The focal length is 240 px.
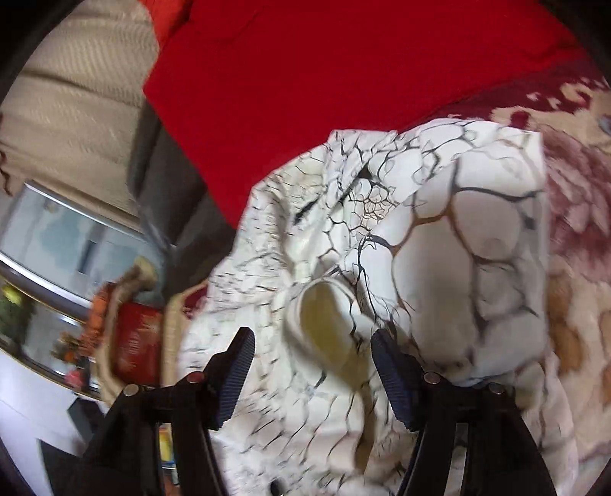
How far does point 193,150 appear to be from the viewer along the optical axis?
39.1 cm

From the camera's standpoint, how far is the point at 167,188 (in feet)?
1.848

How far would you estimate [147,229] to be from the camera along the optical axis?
2.569 ft

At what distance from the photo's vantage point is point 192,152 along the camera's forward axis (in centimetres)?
39.6

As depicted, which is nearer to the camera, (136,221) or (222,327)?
(222,327)

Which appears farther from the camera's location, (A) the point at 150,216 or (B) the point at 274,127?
(A) the point at 150,216

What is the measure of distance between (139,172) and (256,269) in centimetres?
65.1

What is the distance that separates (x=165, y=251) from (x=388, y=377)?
89.8 cm

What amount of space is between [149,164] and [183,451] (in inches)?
29.37

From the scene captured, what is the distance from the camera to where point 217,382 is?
7.9 cm

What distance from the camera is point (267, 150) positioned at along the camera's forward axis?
1.075ft

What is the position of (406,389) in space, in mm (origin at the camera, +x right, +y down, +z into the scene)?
(36, 44, 73)

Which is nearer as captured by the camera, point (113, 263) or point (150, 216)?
point (150, 216)

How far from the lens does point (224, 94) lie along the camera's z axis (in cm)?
29.3

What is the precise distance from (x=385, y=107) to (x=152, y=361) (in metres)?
0.990

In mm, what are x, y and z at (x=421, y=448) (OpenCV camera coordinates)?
(32, 50, 45)

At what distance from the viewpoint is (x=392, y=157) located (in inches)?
6.75
